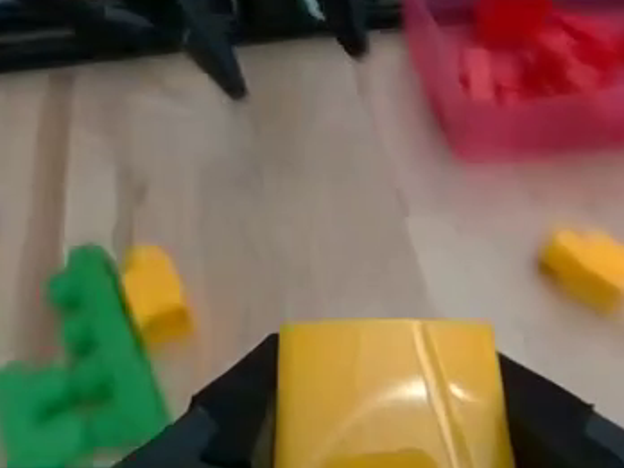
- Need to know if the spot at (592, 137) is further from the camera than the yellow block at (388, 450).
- yes
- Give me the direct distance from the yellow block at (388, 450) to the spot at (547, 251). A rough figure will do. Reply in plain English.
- 34 cm
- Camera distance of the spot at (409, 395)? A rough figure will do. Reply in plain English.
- That's 7 cm.
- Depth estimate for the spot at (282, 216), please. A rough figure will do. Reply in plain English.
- 41 cm.
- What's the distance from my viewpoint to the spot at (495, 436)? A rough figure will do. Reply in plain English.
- That's 7 cm.
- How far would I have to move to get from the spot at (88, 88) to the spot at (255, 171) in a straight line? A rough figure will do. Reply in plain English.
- It comes to 17 cm.
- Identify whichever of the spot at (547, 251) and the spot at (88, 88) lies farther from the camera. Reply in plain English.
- The spot at (88, 88).
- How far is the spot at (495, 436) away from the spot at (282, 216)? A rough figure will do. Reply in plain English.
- They're about 35 cm apart.
